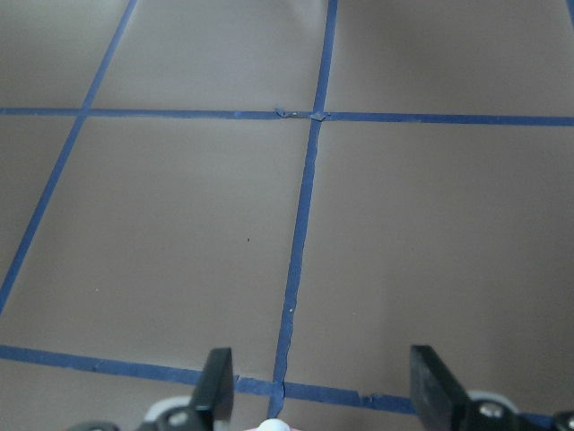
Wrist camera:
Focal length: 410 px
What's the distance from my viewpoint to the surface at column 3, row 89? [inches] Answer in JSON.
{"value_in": 18.1}
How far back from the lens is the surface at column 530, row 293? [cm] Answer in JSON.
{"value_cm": 29.5}
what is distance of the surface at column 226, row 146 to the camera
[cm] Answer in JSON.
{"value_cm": 38.7}
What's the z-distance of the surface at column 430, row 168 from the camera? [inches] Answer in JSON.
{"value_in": 13.8}
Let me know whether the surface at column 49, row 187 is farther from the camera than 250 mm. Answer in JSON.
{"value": true}
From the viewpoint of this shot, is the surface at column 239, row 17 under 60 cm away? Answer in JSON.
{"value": true}
